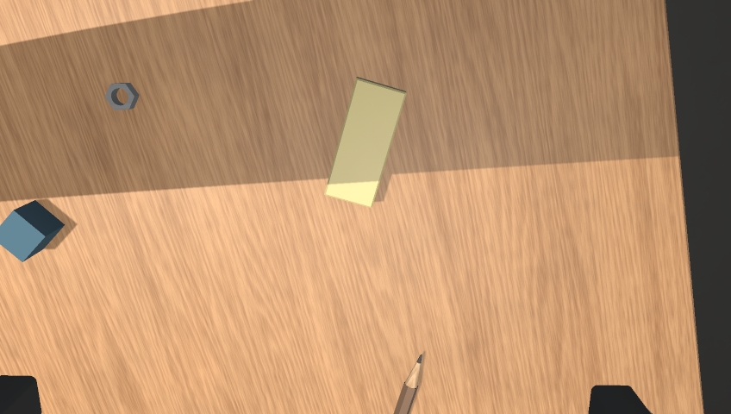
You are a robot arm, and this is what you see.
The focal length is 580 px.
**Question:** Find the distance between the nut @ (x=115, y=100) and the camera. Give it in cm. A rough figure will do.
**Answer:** 36 centimetres

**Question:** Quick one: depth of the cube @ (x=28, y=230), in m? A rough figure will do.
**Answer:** 0.37 metres

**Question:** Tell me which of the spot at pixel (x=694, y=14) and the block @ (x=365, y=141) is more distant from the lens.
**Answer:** the spot at pixel (x=694, y=14)

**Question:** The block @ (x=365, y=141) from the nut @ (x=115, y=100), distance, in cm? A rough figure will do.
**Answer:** 16 centimetres

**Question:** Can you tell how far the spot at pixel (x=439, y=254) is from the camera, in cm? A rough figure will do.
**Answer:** 40 centimetres

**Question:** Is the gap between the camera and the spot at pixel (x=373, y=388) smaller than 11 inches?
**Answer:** no

